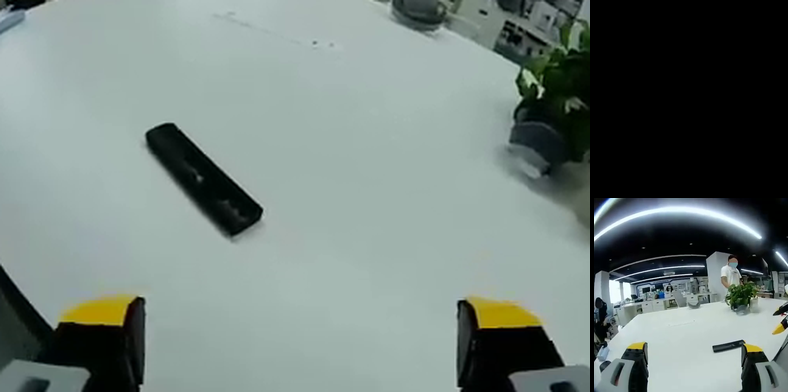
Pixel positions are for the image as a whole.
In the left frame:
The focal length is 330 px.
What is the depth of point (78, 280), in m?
0.204
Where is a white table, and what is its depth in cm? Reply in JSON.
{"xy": [397, 249], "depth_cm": 29.3}
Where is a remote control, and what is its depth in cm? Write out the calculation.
Pixel: (205, 178)
Endpoints: (186, 193), (216, 163)
Apparent size = √((216 - 186)² + (193 - 163)²) = 42 px
Real size ≈ 4.0 cm
Distance = focal length × real size / apparent size = 330 × 4.0 / 42 = 31.4 cm
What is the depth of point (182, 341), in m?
0.195
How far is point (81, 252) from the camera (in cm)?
22.2
